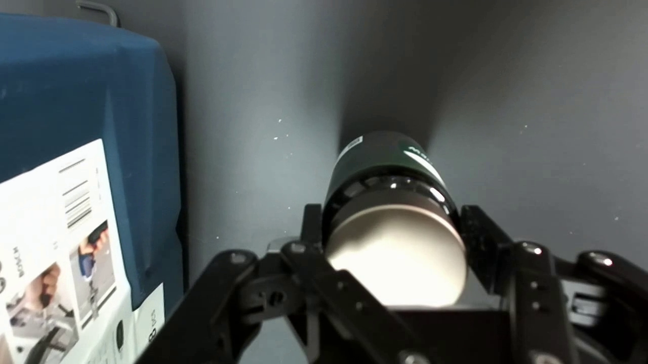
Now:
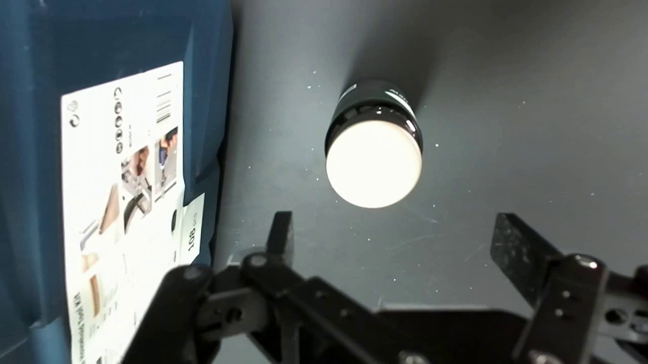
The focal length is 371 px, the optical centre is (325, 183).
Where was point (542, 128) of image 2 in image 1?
[550, 154]
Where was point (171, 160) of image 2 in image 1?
[103, 263]
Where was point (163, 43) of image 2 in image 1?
[61, 123]
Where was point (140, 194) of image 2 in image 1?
[54, 329]
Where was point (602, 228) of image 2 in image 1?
[630, 256]
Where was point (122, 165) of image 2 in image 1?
[9, 306]
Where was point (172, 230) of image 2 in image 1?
[119, 347]
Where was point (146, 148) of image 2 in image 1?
[53, 267]
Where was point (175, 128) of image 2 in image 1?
[103, 223]
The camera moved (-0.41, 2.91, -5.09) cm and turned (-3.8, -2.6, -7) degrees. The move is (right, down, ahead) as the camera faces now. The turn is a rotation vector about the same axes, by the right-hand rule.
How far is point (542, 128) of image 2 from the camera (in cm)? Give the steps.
In image 1: (550, 154)
Lens distortion: small
Without the rotation = (550, 154) rotated by (3.8, 2.6, 7) degrees = (578, 158)
Parallax in x = 578 - 542 = 36 px
Pixels from centre = 578 - 325 = 253 px
Depth = (focal length · move right - pixels from centre · move ahead) / parallax = (371 · (-0.41) - 253 · (-5.09)) / 36 = (-152.11 - (-1287.77)) / 36 = 1135.66 / 36 = 31.5 cm
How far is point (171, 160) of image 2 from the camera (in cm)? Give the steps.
In image 1: (103, 263)
Lens distortion: small
Without the rotation = (103, 263) rotated by (3.8, 2.6, 7) degrees = (121, 210)
Parallax in x = 121 - 171 = -50 px
Pixels from centre = 121 - 325 = -204 px
Depth = (focal length · move right - pixels from centre · move ahead) / parallax = (371 · (-0.41) - (-204) · (-5.09)) / (-50) = (-152.11 - 1038.36) / (-50) = -1190.47 / (-50) = 23.8 cm
